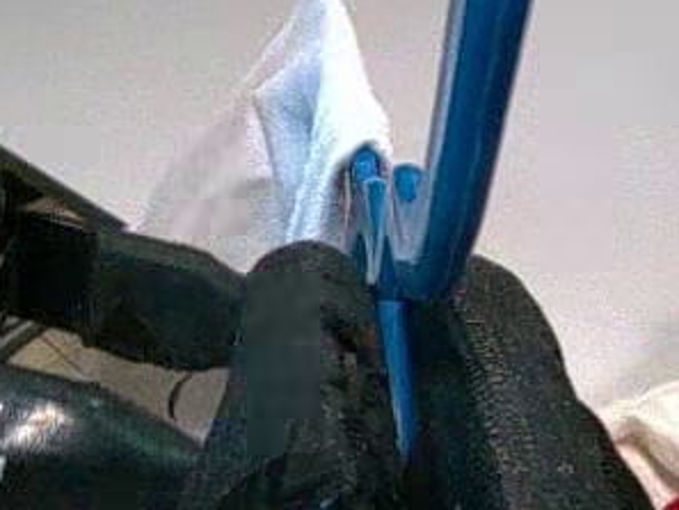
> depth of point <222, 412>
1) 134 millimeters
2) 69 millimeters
2) 69 millimeters
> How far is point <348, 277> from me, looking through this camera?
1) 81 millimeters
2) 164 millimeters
1) 81 millimeters
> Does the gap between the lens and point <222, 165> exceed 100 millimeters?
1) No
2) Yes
2) Yes
